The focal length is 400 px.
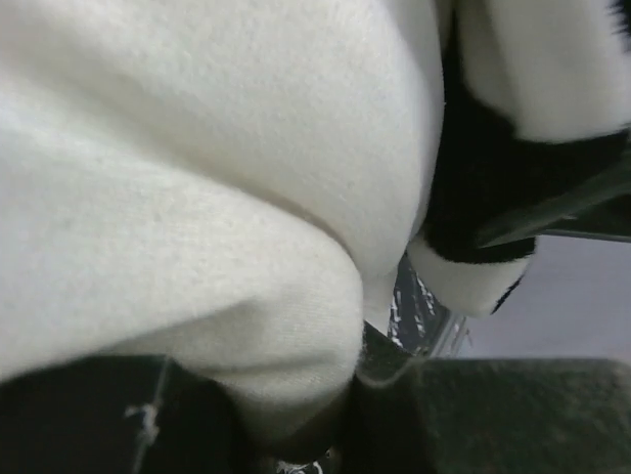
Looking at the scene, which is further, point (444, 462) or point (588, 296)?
point (588, 296)

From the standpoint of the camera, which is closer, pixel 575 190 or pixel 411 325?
pixel 575 190

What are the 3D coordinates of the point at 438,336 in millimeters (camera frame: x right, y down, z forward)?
(209, 169, 685)

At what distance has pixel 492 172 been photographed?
0.323 feet

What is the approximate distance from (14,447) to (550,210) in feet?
0.340

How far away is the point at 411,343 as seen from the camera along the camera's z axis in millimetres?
579

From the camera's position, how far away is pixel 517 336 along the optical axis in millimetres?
782

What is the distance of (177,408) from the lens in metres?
0.032

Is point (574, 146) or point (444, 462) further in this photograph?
point (574, 146)

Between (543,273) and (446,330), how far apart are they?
0.206 metres

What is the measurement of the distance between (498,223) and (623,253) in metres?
0.719

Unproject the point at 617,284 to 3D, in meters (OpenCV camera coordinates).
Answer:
(0.502, 0.078, 0.670)

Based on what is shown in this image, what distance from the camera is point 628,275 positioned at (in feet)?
2.165

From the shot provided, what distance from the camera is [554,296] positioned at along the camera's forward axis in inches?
28.70

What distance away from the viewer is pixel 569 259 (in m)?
0.704

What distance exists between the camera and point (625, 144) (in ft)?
0.271
